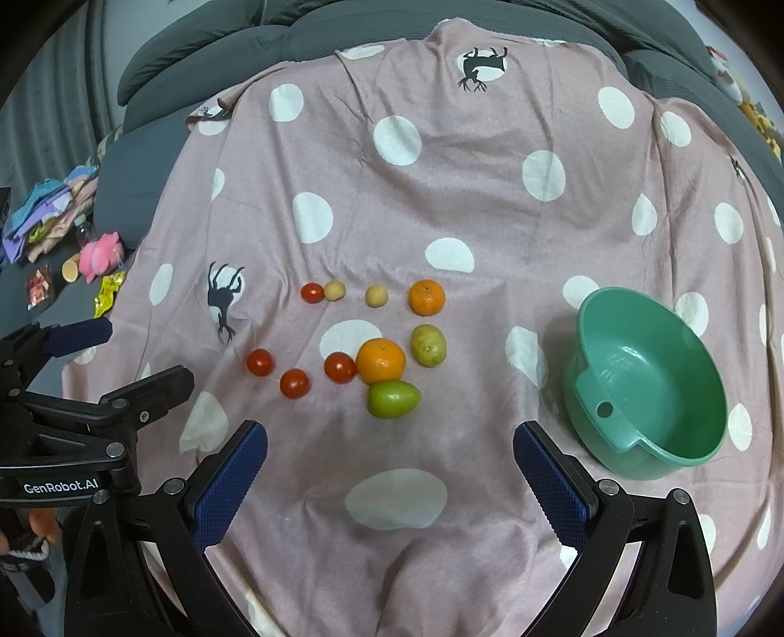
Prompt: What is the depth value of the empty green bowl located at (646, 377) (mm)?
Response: 245 mm.

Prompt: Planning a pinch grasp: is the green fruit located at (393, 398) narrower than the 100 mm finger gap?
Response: Yep.

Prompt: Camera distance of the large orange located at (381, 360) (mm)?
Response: 268 mm.

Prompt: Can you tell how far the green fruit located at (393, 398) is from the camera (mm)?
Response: 247 mm.

